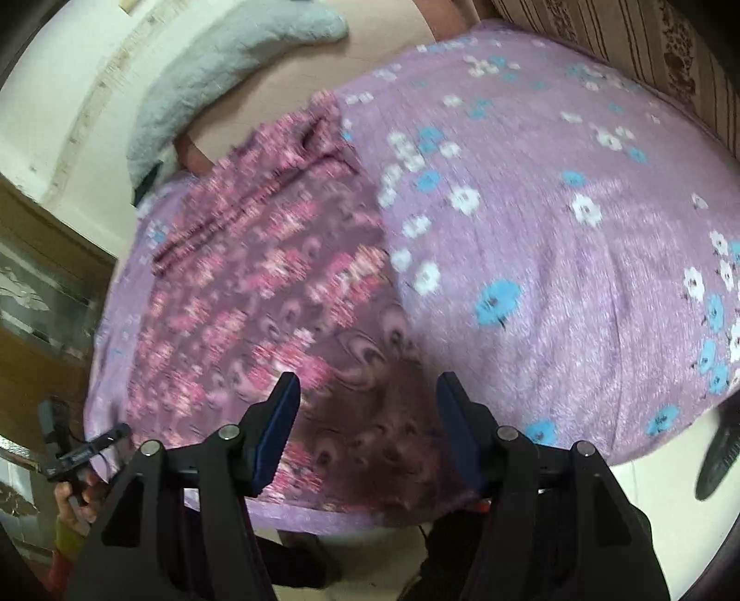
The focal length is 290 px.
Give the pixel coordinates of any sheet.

x=555, y=231

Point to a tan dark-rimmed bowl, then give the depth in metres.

not in frame

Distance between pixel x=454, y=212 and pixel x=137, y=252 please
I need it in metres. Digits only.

0.822

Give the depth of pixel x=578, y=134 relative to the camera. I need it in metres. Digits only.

0.165

